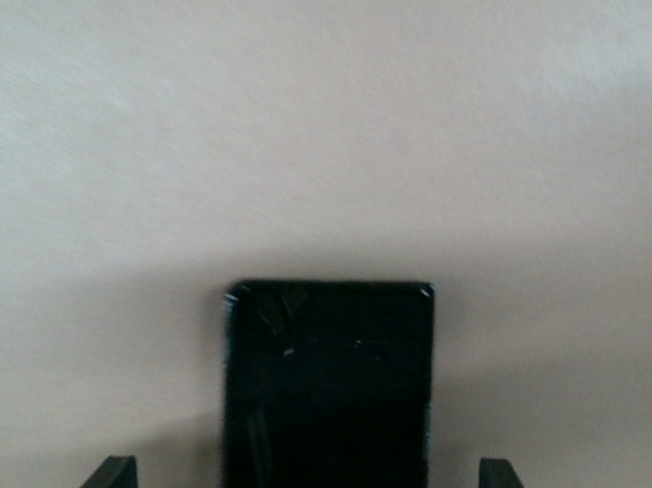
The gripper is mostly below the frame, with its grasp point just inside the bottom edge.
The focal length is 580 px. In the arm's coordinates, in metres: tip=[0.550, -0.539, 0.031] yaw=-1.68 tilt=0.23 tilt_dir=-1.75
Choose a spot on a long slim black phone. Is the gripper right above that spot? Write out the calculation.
Long slim black phone: at (328, 442)
Spot straight below the gripper: (303, 454)
Offset right in the picture ~ 0.008 m
Offset up in the picture ~ 0.003 m
Picture right, in the arm's axes = (cos(yaw), sin(yaw)) = (cos(-1.68), sin(-1.68)) = (-0.109, -0.994)
Picture up, in the arm's axes = (-sin(yaw), cos(yaw)) = (0.994, -0.109)
Move = offset right * picture right + offset up * picture up = 0.008 * (-0.109, -0.994) + 0.003 * (0.994, -0.109) = (0.002, -0.008) m
Target = tip + move = (0.550, -0.539) + (0.002, -0.008) = (0.552, -0.547) m
Length of the move = sqrt(0.002**2 + (-0.008)**2) = 0.008 m
Lined up (within 0.02 m)? 0.008 < 0.02, so yes
